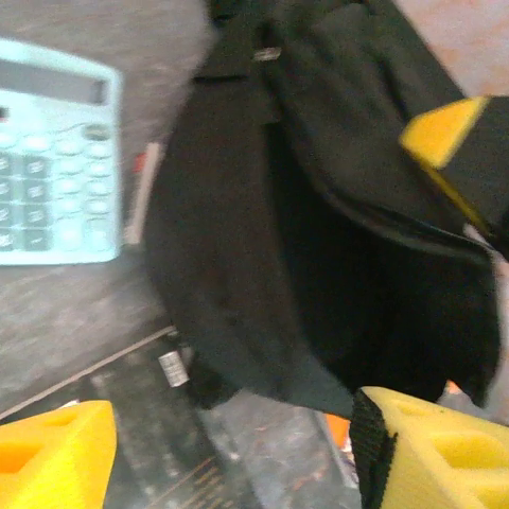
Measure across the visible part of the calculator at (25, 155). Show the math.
Real size ~ 14.8 cm
Edges: (25, 44), (25, 264)
Apparent size = 264 - 44 = 220 px
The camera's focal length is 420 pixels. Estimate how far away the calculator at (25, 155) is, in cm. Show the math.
Distance from the camera = focal length * real size / apparent size = 420 * 14.8 / 220 = 28.3 cm
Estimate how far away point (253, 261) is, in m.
0.229
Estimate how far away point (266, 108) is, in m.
0.249
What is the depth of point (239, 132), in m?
0.247
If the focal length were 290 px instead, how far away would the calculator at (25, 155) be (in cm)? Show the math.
Distance from the camera = focal length * real size / apparent size = 290 * 14.8 / 220 = 19.5 cm
